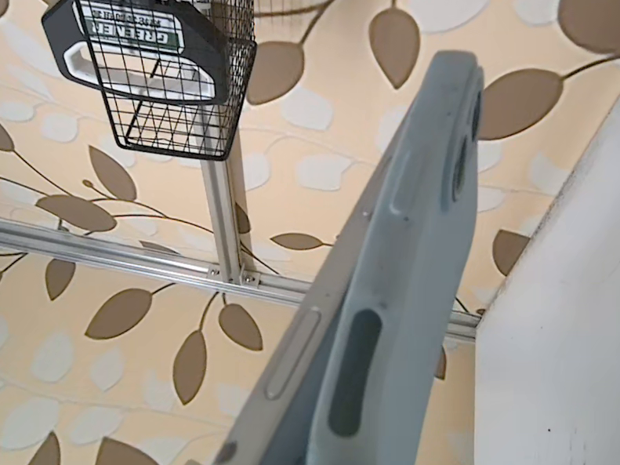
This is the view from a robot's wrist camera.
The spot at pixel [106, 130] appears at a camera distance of 720 millimetres.
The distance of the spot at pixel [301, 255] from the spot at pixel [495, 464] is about 400 millimetres.
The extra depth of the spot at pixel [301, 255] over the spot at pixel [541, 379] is 320 millimetres.
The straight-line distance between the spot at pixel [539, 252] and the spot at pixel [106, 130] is 572 millimetres.
